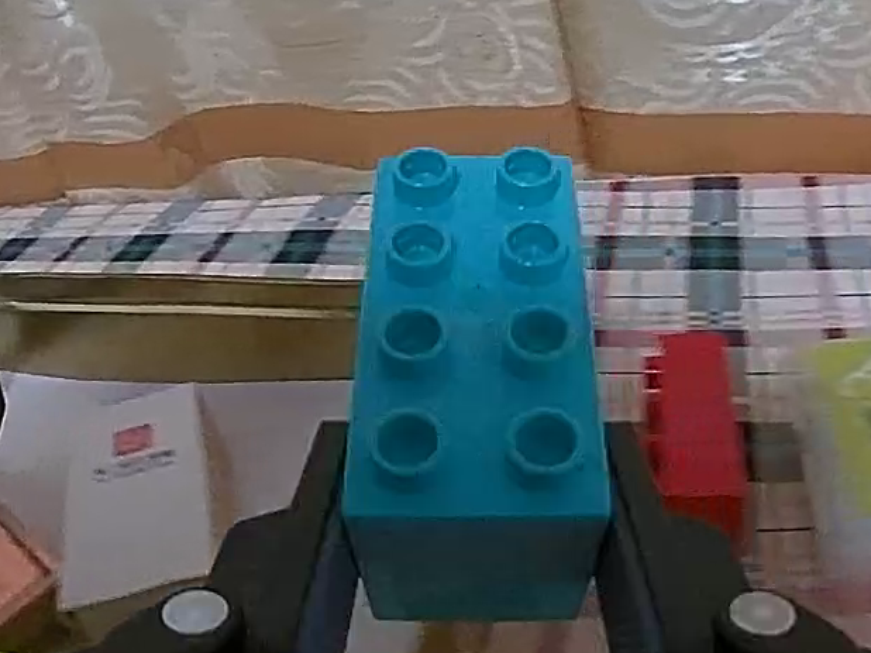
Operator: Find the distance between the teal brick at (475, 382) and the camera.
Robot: Approx. 4.2 inches.
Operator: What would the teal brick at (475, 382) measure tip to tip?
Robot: Approx. 2.7 inches.
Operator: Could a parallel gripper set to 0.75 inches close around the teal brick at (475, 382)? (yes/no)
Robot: No.
